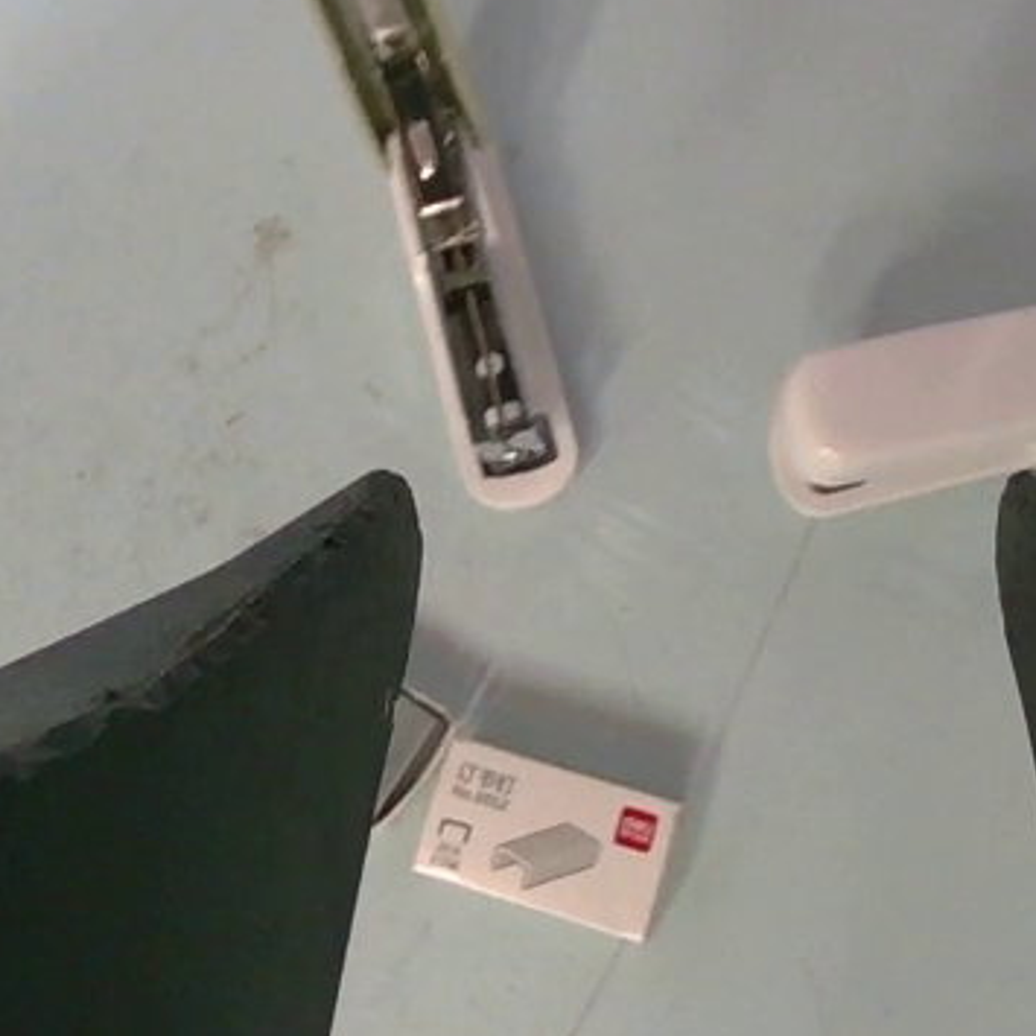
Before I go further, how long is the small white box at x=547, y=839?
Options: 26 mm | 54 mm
54 mm

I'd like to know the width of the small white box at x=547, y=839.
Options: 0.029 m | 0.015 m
0.029 m

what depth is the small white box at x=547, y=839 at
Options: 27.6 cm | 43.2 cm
27.6 cm

